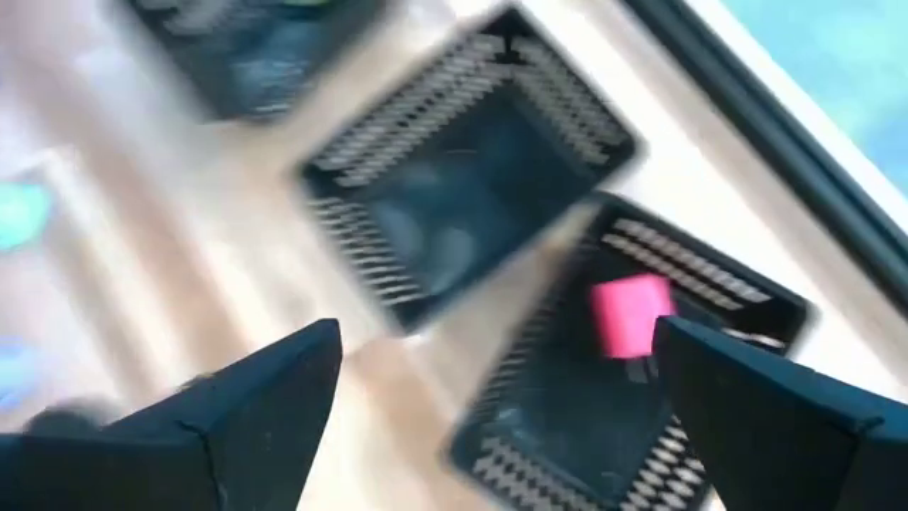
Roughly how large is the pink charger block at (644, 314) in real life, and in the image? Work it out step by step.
Real span ≈ 4.0 cm
Endpoints: (598, 325), (674, 308)
Span in pixels = √((674 − 598)² + (325 − 308)²) = 78 px
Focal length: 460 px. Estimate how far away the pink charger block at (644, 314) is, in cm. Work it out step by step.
Distance from the camera = focal length × real span / span in pixels = 460 × 4.0 / 78 = 23.6 cm
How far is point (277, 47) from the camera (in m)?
0.31
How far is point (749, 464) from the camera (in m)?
0.08
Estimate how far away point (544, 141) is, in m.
0.28
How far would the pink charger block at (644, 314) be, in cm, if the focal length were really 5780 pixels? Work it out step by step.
Distance from the camera = focal length × real span / span in pixels = 5780 × 4.0 / 78 = 296.4 cm
